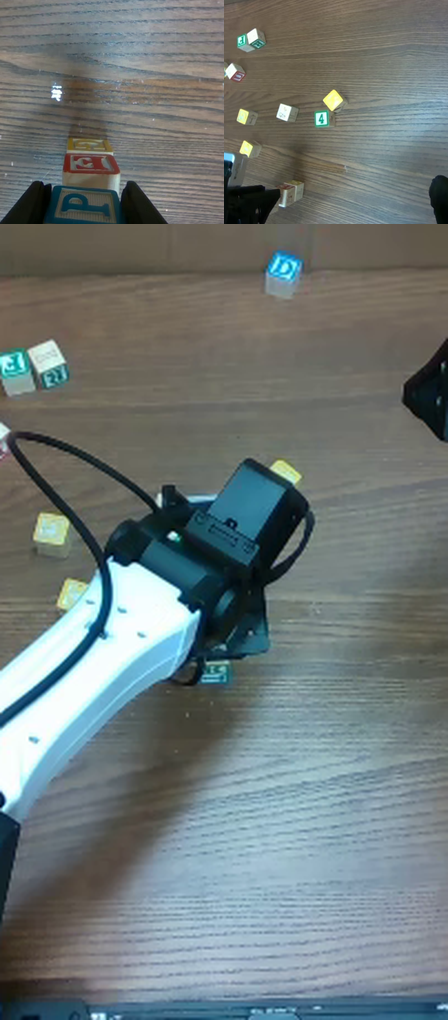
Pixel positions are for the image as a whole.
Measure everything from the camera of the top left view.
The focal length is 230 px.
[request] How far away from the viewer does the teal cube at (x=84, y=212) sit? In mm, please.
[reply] 79 mm.
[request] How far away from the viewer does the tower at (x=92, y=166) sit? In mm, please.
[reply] 121 mm.
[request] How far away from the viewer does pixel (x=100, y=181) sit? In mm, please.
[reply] 112 mm.
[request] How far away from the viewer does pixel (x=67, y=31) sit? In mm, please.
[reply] 156 mm.
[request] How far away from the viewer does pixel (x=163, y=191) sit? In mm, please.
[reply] 187 mm.
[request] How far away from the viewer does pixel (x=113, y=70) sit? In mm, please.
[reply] 166 mm.
